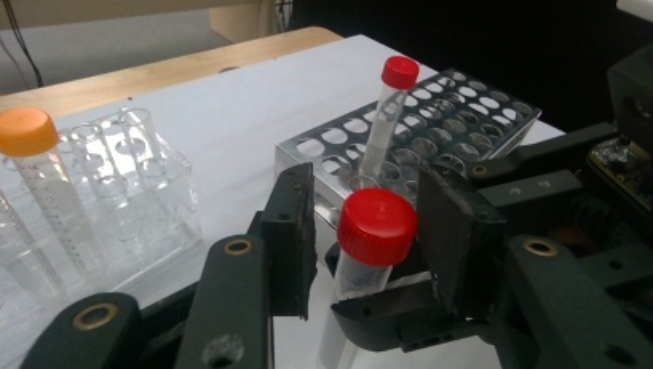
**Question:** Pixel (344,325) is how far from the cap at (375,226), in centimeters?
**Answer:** Roughly 3.7 cm in a straight line.

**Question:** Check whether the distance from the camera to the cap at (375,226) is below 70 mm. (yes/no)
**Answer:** no

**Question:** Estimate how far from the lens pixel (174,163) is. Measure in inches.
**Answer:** Around 8.2 in.

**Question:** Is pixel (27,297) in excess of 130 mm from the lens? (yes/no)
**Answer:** yes

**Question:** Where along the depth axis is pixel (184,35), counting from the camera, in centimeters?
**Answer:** It's roughly 211.1 cm from the lens.

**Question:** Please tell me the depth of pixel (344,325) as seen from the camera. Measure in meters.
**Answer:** About 0.106 m.

